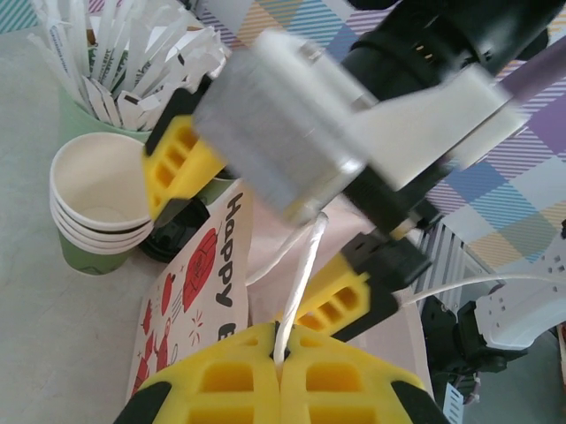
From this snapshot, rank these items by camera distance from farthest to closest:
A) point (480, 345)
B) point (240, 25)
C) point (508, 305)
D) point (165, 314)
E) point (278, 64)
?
point (240, 25), point (480, 345), point (508, 305), point (165, 314), point (278, 64)

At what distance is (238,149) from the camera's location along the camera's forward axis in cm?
9.0

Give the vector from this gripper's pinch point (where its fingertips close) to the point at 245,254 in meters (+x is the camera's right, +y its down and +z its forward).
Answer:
(-0.017, -0.014, 0.081)

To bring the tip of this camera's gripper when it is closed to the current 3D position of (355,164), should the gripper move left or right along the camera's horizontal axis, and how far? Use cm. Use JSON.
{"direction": "right", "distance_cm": 1.7}

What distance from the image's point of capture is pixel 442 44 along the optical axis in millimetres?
140

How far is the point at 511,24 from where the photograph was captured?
141 millimetres

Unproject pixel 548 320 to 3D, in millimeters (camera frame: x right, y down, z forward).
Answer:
(301, 119, 382)

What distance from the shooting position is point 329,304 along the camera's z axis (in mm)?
160

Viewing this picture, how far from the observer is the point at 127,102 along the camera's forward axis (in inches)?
10.55

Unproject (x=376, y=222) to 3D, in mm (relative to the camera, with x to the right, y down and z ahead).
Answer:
(39, 4, 139)

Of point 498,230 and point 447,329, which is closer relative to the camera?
point 447,329

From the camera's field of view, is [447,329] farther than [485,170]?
No

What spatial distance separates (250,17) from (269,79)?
74.3 centimetres

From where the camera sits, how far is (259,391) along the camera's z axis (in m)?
0.060

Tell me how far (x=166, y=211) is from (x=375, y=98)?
0.364 ft

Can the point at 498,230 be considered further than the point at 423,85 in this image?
Yes

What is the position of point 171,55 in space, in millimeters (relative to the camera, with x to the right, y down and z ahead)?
(-90, -133, 291)

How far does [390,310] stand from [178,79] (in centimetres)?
24.1

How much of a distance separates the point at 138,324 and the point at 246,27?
63.8 centimetres

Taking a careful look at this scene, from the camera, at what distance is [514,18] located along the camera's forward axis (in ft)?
0.460

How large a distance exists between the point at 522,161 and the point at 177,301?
0.676m

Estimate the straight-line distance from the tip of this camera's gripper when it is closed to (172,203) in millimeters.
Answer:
103

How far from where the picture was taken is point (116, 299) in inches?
14.90

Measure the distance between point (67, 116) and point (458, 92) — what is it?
0.319m

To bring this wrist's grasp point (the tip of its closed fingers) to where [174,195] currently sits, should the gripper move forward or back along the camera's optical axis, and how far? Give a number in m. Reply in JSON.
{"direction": "forward", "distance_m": 0.074}

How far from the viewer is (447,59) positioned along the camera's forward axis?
0.460ft

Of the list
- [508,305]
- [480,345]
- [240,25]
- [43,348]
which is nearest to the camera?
[43,348]
